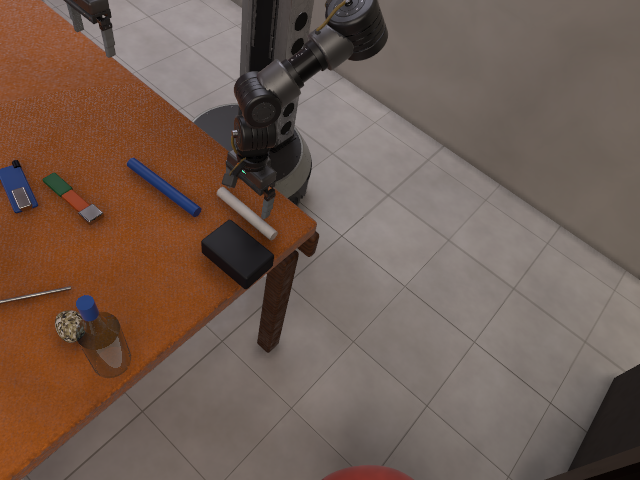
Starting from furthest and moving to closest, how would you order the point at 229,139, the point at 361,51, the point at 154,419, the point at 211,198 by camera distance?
the point at 229,139 > the point at 154,419 > the point at 211,198 > the point at 361,51

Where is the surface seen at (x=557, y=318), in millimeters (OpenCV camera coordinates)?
(980, 324, 2084)

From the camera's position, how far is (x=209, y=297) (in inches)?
42.25

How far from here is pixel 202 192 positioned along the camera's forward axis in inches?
48.42

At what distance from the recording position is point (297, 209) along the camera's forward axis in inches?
49.08

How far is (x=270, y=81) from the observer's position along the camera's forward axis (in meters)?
0.92

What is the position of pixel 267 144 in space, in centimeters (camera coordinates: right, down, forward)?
(-10.5, -19.2, 101.4)

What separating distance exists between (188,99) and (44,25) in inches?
39.50

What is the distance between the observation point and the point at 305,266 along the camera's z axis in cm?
203.4

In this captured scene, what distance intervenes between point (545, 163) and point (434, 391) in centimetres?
115.5

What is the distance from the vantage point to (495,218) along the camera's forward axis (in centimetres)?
234.9

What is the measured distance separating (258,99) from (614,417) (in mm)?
1608

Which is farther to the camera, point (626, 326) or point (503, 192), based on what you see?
point (503, 192)

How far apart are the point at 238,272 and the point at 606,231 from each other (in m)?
1.87

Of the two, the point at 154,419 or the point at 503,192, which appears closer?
the point at 154,419

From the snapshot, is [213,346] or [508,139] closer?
[213,346]

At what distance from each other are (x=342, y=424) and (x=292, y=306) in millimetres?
466

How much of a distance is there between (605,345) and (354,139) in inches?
56.16

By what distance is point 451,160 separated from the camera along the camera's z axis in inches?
99.50

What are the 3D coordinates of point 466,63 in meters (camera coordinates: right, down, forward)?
(0.648, -0.781, 2.235)

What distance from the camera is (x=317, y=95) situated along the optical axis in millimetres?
2648

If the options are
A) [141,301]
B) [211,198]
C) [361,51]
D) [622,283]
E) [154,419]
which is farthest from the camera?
[622,283]

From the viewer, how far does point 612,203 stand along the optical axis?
215.5 cm
